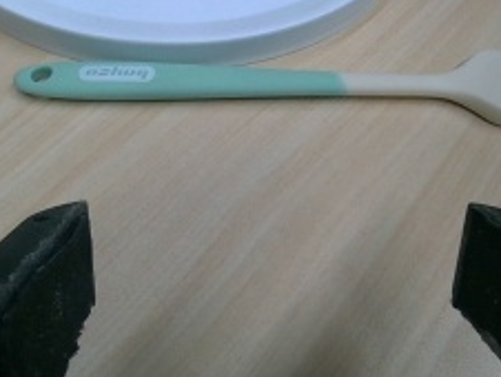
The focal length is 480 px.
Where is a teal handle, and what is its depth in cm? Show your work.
Pixel: (120, 83)
Edges: (16, 80), (340, 80)
Size in the image = 340 - 16 = 324 px
Actual size ≈ 10.7 cm
Depth = focal length · actual size / size in the image = 480 · 10.7 / 324 = 15.9 cm
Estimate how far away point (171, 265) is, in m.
0.134
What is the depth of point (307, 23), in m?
0.172
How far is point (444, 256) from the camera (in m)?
0.142
